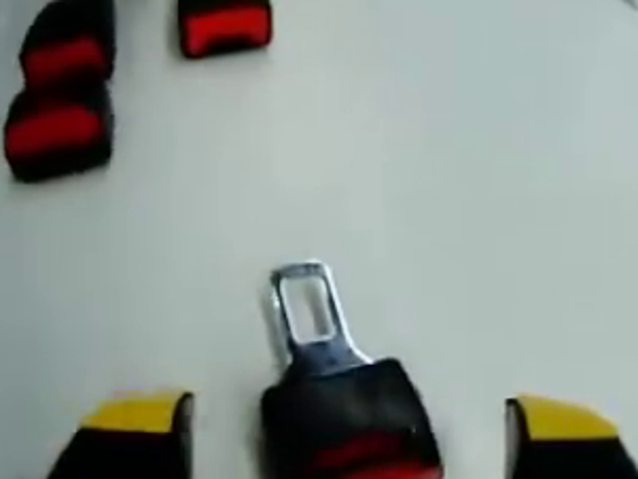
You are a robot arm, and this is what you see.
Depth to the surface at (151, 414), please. Roughly 3.8 inches.
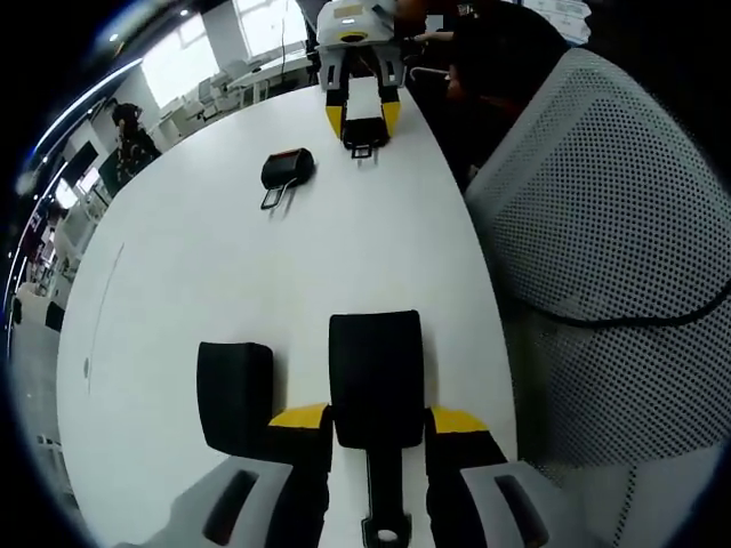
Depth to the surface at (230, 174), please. Roughly 10.5 inches.
